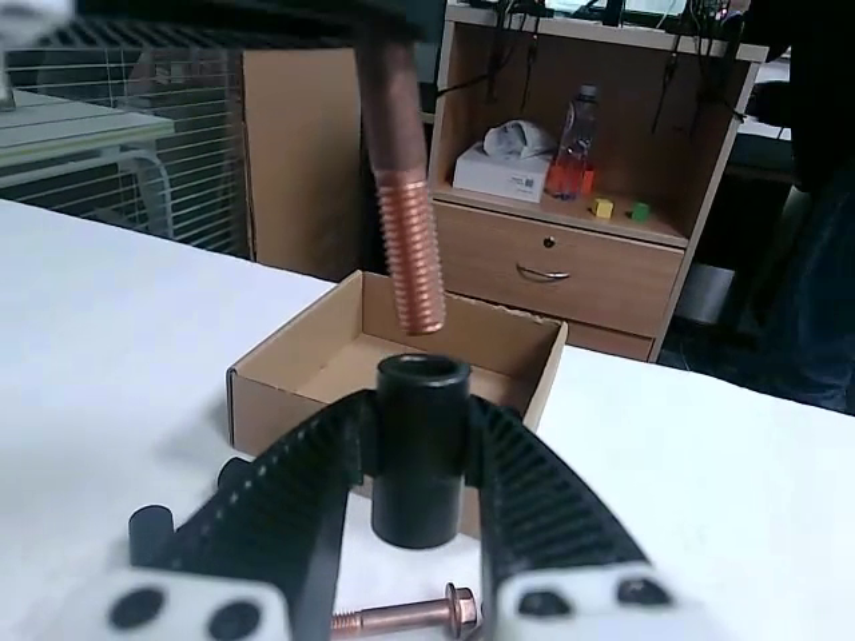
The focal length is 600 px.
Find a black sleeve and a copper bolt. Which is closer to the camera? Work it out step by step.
Black sleeve: at (421, 454), depth ≈ 12.5 cm
Copper bolt: at (405, 200), depth ≈ 10.1 cm
Compare the depths: 10.1 < 12.5
Answer: copper bolt
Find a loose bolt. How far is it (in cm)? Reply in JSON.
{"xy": [408, 618], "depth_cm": 23.8}
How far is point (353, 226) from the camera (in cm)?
165.9
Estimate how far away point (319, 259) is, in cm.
152.8
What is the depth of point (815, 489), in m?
0.359
